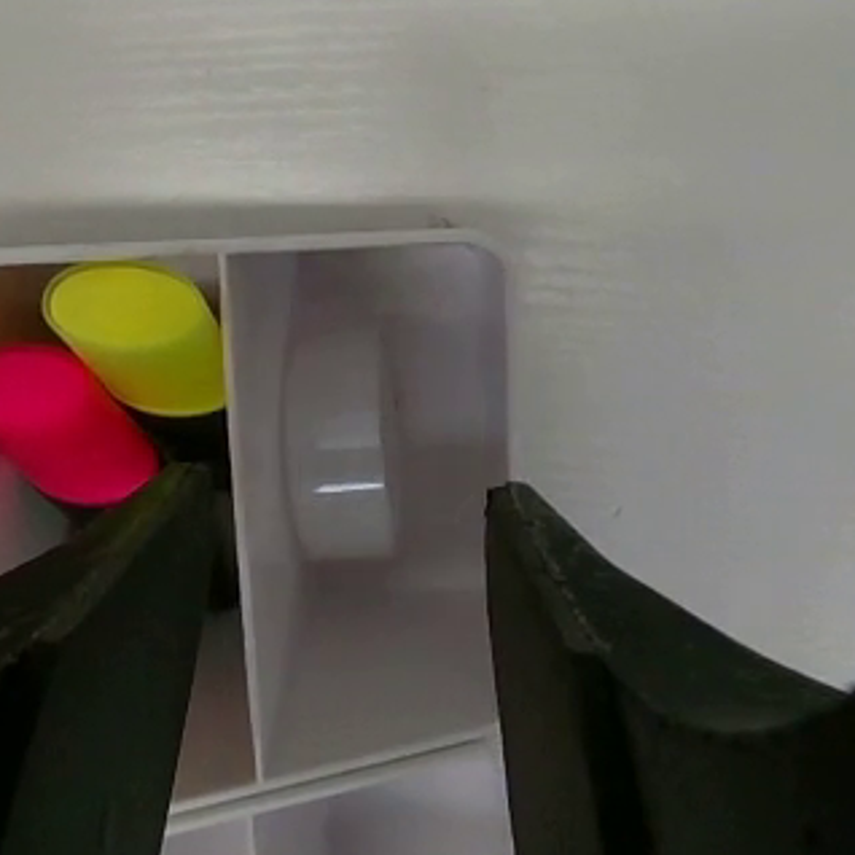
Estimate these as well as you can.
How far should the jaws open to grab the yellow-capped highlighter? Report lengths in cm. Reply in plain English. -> A grasp on the yellow-capped highlighter requires a jaw opening of about 2.5cm.
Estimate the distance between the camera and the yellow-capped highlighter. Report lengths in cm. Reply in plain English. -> The range from the camera to the yellow-capped highlighter is 16.7cm.
